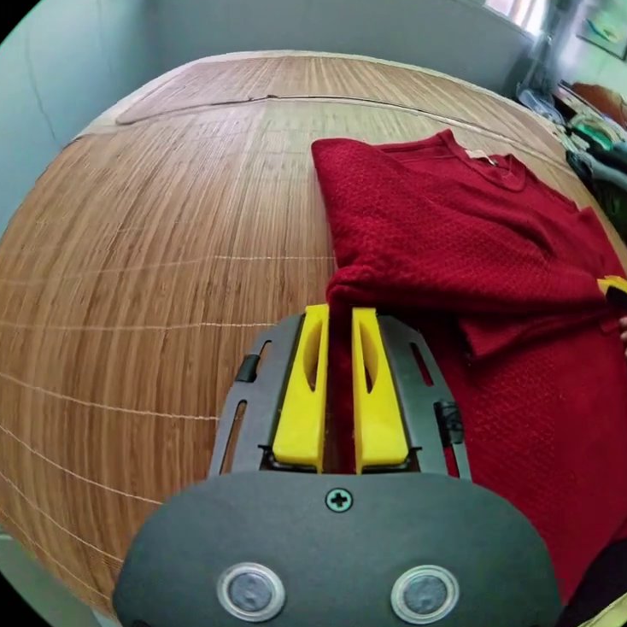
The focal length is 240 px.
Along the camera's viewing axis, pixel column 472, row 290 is 152 millimeters out.
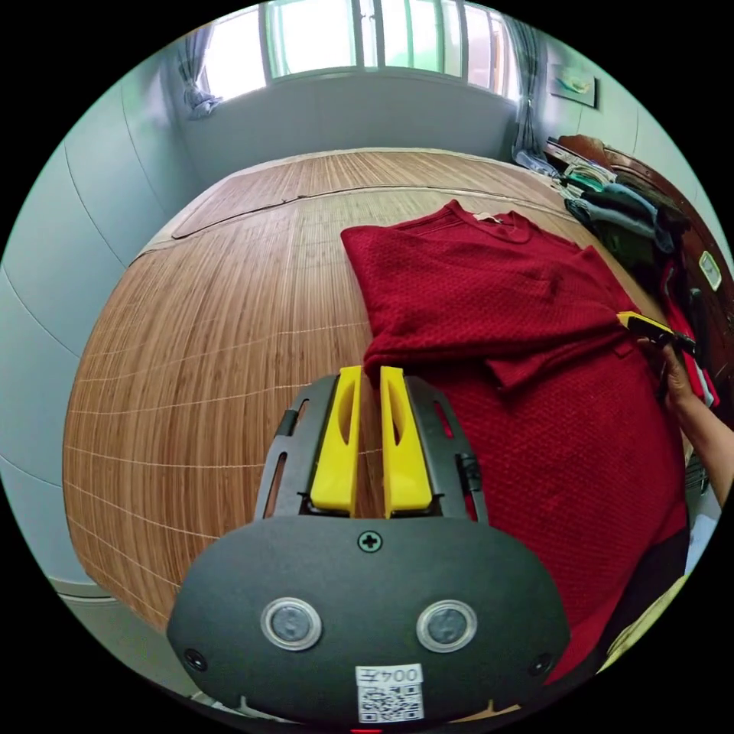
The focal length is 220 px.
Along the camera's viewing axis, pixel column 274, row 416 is 179 millimeters out.
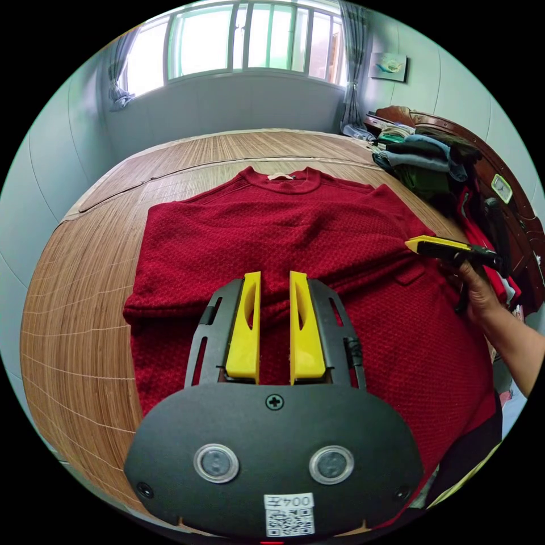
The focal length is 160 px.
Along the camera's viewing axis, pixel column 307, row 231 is 205 millimeters out.
